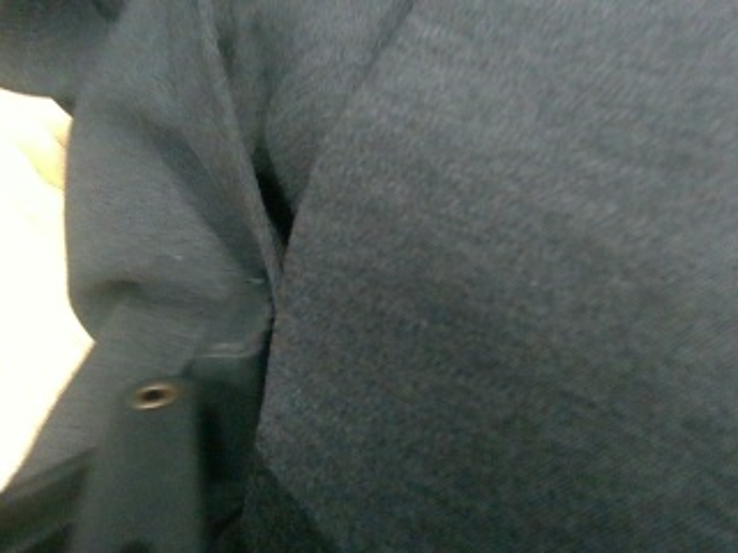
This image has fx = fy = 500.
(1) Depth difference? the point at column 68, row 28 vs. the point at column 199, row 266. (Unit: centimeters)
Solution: 5.4
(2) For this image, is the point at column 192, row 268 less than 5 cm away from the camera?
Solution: No.
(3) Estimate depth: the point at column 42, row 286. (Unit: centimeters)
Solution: 17.1
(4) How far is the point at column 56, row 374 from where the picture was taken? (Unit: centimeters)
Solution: 15.7
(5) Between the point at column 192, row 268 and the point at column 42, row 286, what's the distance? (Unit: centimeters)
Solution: 10.8
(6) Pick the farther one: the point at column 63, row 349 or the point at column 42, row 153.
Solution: point at column 42, row 153
